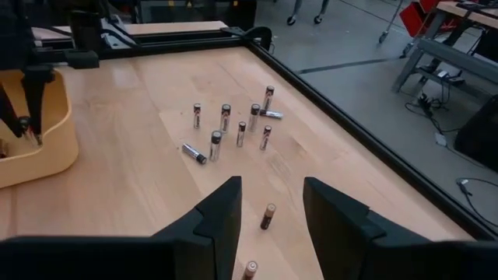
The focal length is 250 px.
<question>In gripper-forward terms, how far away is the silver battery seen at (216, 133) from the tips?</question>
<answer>Approximately 0.227 m.</answer>
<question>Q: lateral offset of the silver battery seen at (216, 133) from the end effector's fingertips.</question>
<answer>Looks like 0.057 m left.</answer>
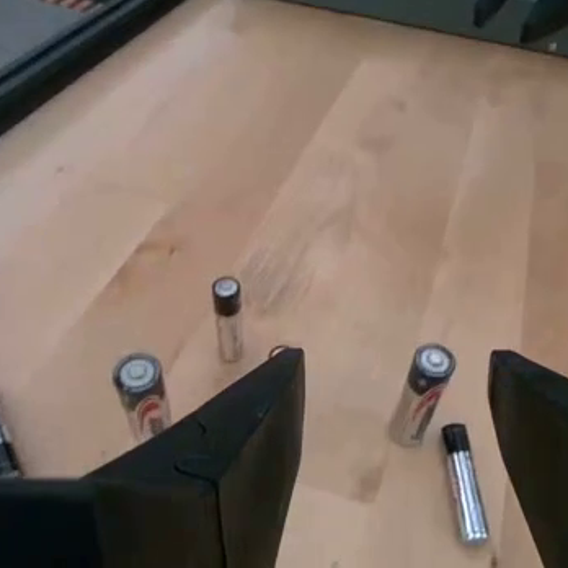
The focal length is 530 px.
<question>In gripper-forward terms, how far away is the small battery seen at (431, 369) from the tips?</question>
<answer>Approximately 0.057 m.</answer>
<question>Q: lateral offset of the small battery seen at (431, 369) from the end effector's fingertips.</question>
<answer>Looks like 0.014 m right.</answer>
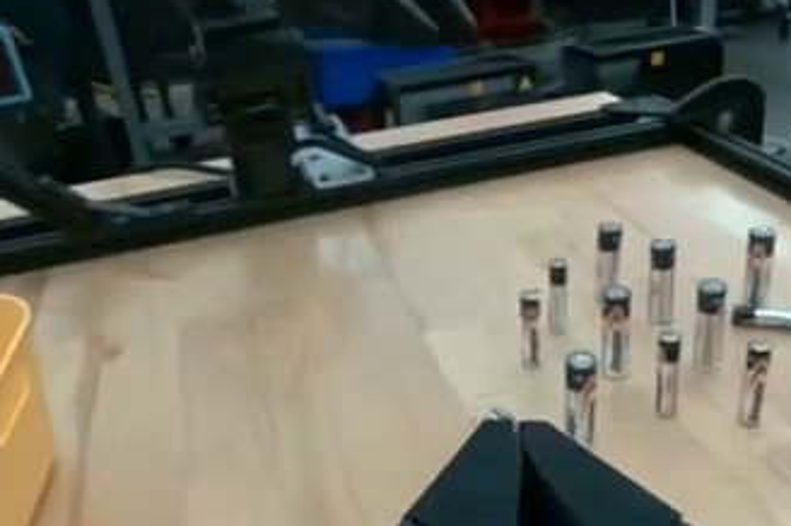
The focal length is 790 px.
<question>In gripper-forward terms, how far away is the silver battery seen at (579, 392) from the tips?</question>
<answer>Approximately 0.214 m.</answer>
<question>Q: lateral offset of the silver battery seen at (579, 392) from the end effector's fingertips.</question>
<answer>Looks like 0.049 m right.</answer>
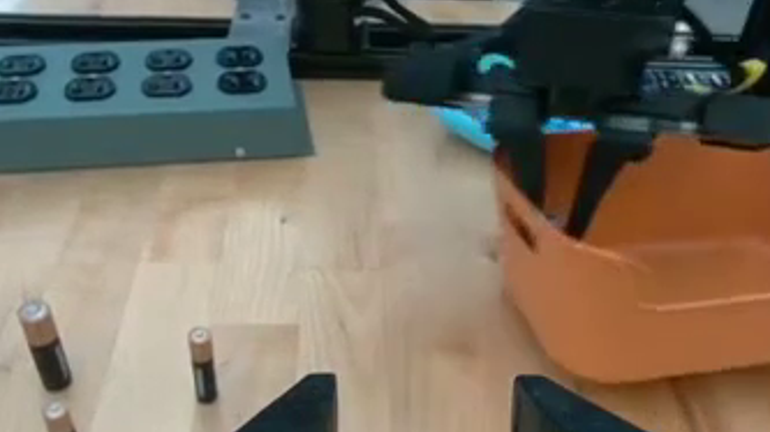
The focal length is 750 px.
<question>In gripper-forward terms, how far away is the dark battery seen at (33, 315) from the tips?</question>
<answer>Approximately 0.212 m.</answer>
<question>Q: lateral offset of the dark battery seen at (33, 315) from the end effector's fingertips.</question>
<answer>Looks like 0.160 m left.</answer>
